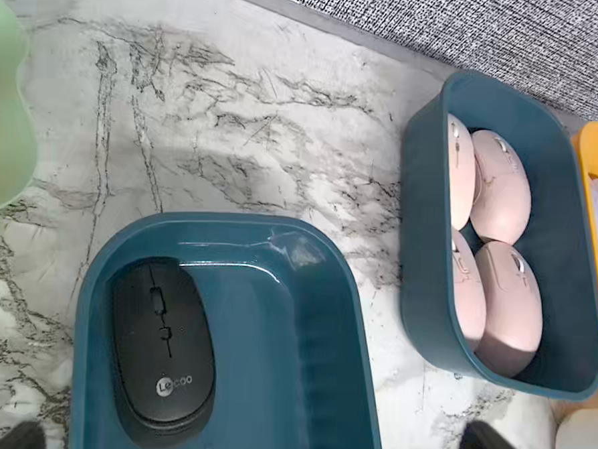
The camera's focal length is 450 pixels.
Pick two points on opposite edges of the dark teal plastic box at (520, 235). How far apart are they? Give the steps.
Real size ~ 16.6 cm
Edges: (400, 235), (592, 236)
Size in the image = sqrt((592 - 400)**2 + (236 - 235)**2) = 192 px
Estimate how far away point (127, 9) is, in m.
0.340
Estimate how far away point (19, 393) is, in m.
0.243
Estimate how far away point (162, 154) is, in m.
0.317
